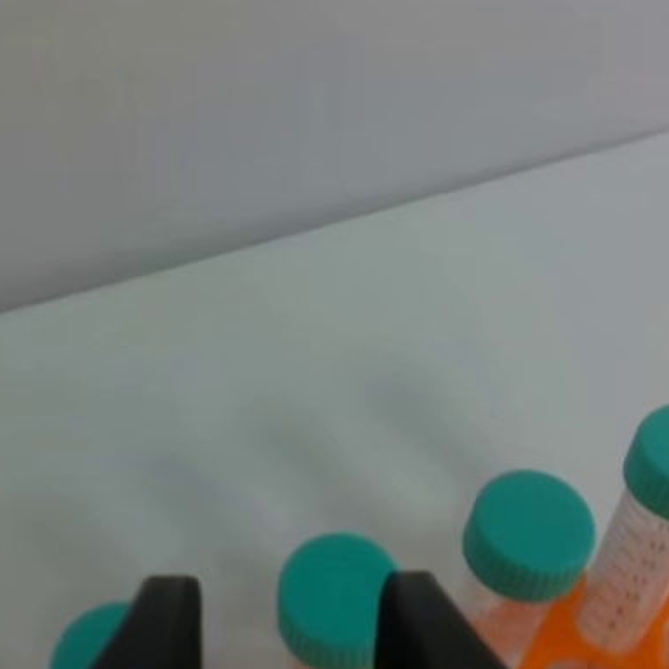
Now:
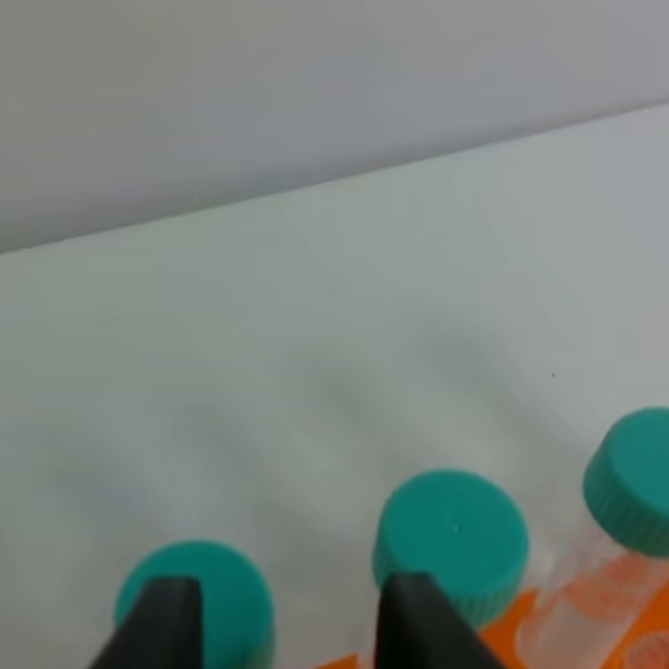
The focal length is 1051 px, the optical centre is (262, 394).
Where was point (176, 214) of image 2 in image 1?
[143, 274]
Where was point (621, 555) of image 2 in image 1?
[500, 601]
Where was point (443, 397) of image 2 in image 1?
[389, 441]
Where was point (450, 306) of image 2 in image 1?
[397, 355]
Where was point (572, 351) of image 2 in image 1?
[509, 394]
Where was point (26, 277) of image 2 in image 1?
[3, 341]
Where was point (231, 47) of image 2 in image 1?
[186, 123]
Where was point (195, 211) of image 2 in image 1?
[161, 270]
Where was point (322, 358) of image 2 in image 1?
[277, 409]
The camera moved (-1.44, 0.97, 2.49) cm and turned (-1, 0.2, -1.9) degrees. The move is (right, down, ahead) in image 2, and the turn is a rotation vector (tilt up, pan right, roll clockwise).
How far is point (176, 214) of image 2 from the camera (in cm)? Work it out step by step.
Same point in image 1: (143, 274)
Lens distortion: small
Without the rotation = (143, 274) rotated by (1, -0.2, 1.9) degrees = (143, 251)
Disparity in y = 251 - 214 = 37 px
Pixels from centre = 251 - 394 = -143 px
Depth = (focal length × move down - pixels from centre × move ahead) / disparity = (1051 × 0.97 - (-143) × 2.49) / 37 = (1019.47 - (-356.07)) / 37 = 1375.54 / 37 = 37.2 cm
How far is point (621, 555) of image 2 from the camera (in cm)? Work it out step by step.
Same point in image 1: (500, 601)
Lens distortion: small
Without the rotation = (500, 601) rotated by (1, -0.2, 1.9) degrees = (489, 590)
Disparity in x = 489 - 621 = -132 px
Pixels from centre = 489 - 262 = 227 px
Depth = (focal length × move right - pixels from centre × move ahead) / disparity = (1051 × (-1.44) - 227 × 2.49) / (-132) = (-1513.44 - 565.23) / (-132) = -2078.67 / (-132) = 15.7 cm
